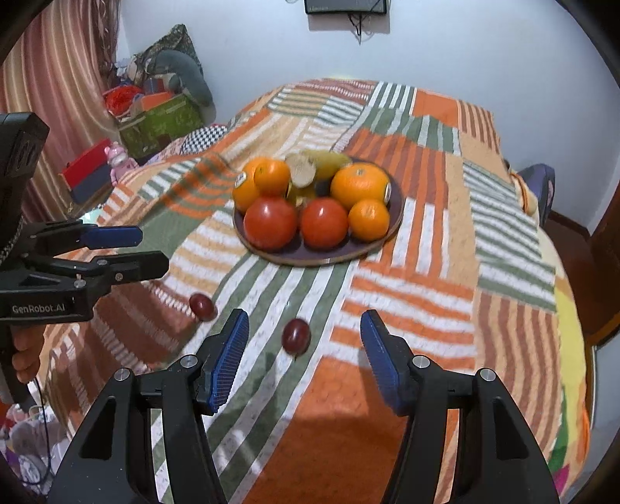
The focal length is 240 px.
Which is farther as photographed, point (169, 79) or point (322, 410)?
point (169, 79)

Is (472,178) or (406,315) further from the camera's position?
(472,178)

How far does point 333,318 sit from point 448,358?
0.314ft

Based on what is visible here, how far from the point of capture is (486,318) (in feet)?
0.54

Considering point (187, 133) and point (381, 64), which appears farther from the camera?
point (187, 133)

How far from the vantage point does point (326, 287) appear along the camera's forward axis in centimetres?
19.7

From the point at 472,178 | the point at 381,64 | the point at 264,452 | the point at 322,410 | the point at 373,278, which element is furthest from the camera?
the point at 381,64

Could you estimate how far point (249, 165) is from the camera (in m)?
0.23

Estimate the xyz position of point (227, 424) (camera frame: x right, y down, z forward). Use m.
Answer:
(-0.049, 0.108, 0.121)

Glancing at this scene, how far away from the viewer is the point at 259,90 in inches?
46.43

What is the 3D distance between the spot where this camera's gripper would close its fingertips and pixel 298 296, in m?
0.07

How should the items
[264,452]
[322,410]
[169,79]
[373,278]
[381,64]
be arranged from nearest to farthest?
[264,452], [322,410], [373,278], [381,64], [169,79]

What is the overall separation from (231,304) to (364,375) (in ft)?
0.40

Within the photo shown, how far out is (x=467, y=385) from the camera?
61 mm

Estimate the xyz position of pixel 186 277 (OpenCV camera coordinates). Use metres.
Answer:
(-0.118, 0.021, 0.223)

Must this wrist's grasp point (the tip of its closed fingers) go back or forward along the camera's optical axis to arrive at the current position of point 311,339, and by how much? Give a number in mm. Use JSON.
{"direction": "forward", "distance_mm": 39}

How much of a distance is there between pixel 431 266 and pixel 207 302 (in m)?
0.20

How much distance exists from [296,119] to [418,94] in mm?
342

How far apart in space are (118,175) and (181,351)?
3.077 ft

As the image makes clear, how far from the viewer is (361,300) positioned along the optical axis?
0.18 meters

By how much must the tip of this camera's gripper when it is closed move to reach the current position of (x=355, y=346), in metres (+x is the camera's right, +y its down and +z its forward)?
(0.036, 0.027, 0.031)

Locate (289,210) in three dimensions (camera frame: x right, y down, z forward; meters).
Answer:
(-0.012, -0.041, 0.210)

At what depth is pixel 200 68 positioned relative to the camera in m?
1.08

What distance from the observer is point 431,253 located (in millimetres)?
205

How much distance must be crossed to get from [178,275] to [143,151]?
151.2 cm

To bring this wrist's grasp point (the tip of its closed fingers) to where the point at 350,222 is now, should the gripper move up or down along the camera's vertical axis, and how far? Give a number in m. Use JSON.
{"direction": "up", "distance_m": 0.067}

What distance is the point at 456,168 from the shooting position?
0.31 meters
